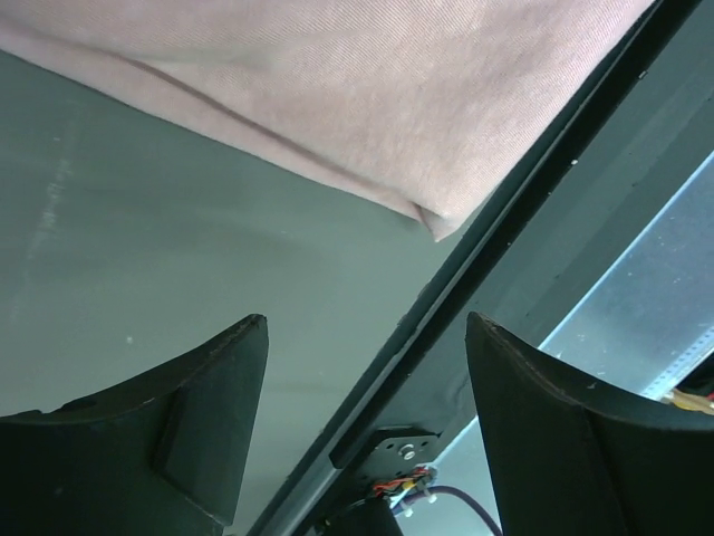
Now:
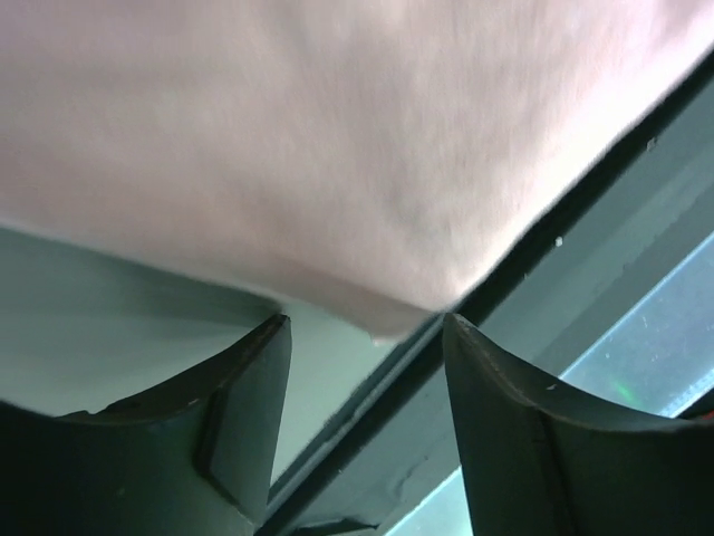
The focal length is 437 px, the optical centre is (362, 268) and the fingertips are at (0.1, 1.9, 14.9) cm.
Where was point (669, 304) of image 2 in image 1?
[682, 223]
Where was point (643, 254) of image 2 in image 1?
[649, 172]
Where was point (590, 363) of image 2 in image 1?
[614, 281]
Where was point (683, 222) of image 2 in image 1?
[681, 142]
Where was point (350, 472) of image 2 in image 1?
[415, 380]
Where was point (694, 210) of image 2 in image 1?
[689, 130]
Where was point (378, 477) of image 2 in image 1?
[438, 386]
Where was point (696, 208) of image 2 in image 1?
[691, 128]
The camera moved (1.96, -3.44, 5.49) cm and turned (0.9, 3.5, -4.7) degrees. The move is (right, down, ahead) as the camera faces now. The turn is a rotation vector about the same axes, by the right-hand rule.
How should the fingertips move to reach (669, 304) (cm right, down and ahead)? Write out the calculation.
In image 1: (682, 223)
Lens distortion: small
Corrected for the turn = (682, 223) rotated by (-0.9, -3.5, 4.7) degrees = (645, 256)
Parallax in y = 256 − 304 = -48 px
Pixels from centre = 256 − 268 = -12 px
Depth = (focal length × move down − pixels from centre × move ahead) ÷ parallax = (437 × (-3.44) − (-12) × 5.49) ÷ (-48) = (-1503.28 − (-65.88)) ÷ (-48) = -1437.4 ÷ (-48) = 29.9 cm
Right of the camera ≈ 21.3 cm
Down from the camera ≈ 2.5 cm
Offset = (right, down, depth) − fingertips = (21.3, 2.5, 29.9) − (0.1, 1.9, 14.9) = (21.2, 0.6, 15.0) cm
If I closed now, would that point be between the fingertips? no
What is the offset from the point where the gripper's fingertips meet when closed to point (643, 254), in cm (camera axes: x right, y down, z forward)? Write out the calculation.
In image 1: (649, 172)
Lens distortion: small
Corrected for the turn = (649, 172) rotated by (-0.9, -3.5, 4.7) degrees = (618, 204)
Parallax in y = 204 − 254 = -50 px
Pixels from centre = 204 − 268 = -64 px
Depth = (focal length × move down − pixels from centre × move ahead) ÷ parallax = (437 × (-3.44) − (-64) × 5.49) ÷ (-50) = (-1503.28 − (-351.36)) ÷ (-50) = -1151.92 ÷ (-50) = 23.0 cm
Right of the camera = (x − centre x) × depth ÷ focal length = (643 − 362) × 23.0 ÷ 437 = 14.8 cm
Down from the camera = (y − centre y) × depth ÷ focal length = (254 − 268) × 23.0 ÷ 437 = -0.7 cm
Offset = (right, down, depth) − fingertips = (14.8, -0.7, 23.0) − (0.1, 1.9, 14.9) = (14.7, -2.6, 8.1) cm
If I closed now, would that point be between the fingertips? no
